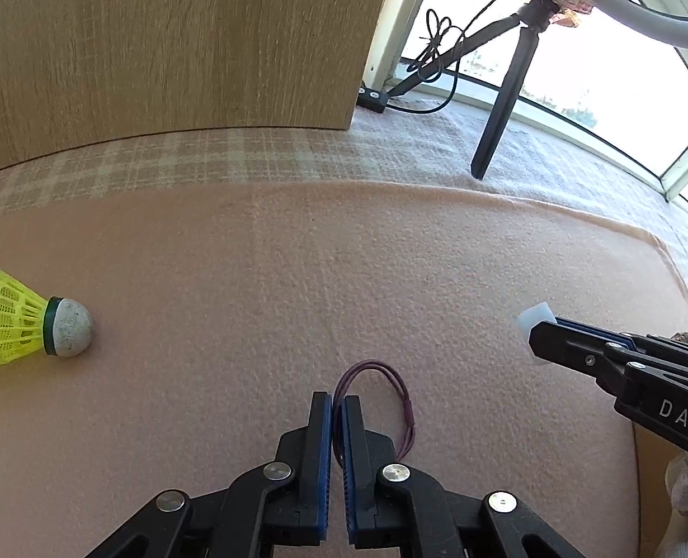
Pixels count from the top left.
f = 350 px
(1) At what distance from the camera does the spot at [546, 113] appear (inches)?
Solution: 17.2
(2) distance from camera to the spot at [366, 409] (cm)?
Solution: 14.5
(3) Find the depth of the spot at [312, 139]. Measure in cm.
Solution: 24.6
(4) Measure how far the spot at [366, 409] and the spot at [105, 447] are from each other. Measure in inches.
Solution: 4.6
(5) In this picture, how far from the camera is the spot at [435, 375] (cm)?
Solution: 16.3
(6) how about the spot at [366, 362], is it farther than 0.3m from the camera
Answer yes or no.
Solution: No.
